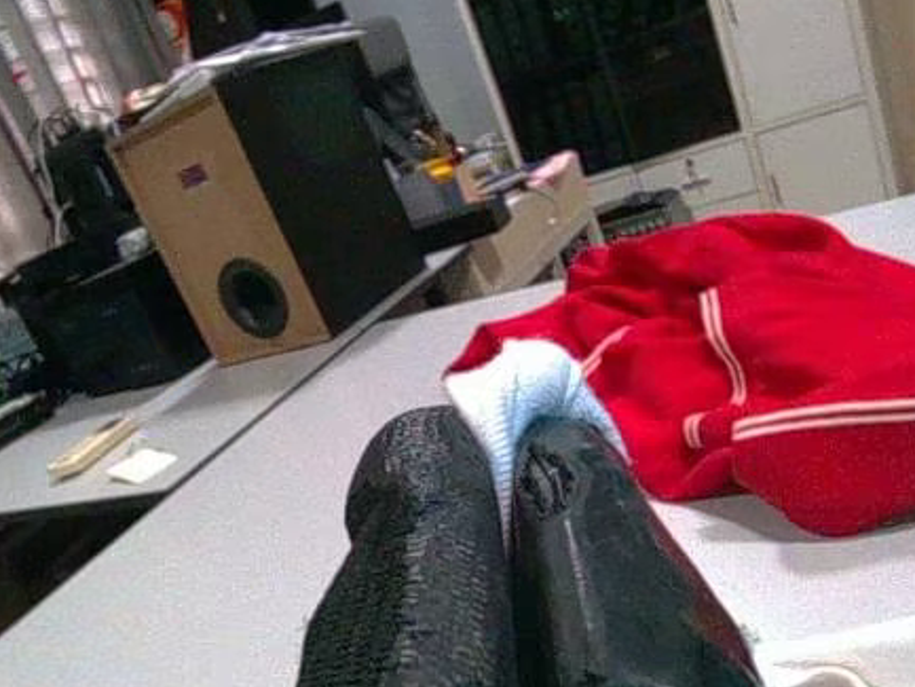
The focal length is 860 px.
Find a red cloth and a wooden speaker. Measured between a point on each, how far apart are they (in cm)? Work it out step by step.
Red cloth: pixel (778, 360), depth ≈ 44.9 cm
Wooden speaker: pixel (260, 191), depth ≈ 99.3 cm
Gap in the image plane ≈ 43.6 cm
Depth gap = 99.3 - 44.9 = 54.4 cm
Distance = √(gap in the image plane² + depth gap²) = √(43.6² + 54.4²) = 69.7 cm
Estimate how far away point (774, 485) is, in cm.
37.8
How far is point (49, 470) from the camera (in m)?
0.95
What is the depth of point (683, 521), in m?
0.43
